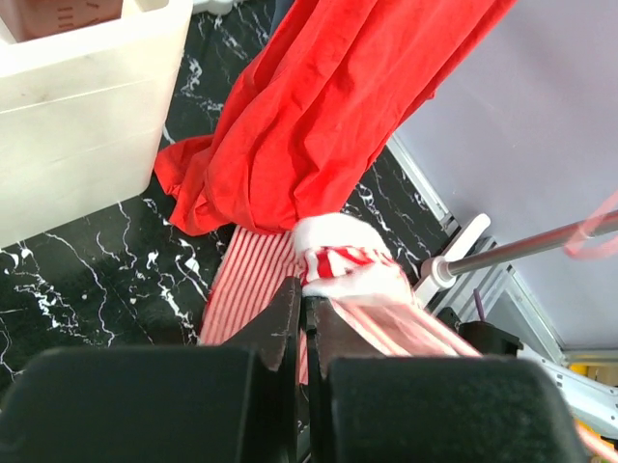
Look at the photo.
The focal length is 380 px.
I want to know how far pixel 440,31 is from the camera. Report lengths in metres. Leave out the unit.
0.388
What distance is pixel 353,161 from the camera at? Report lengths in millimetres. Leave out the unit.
521
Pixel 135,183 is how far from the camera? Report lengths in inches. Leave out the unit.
17.1
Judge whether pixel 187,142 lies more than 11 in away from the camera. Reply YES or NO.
YES
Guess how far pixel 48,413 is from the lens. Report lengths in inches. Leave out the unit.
1.2
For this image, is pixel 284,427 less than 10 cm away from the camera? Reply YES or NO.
YES
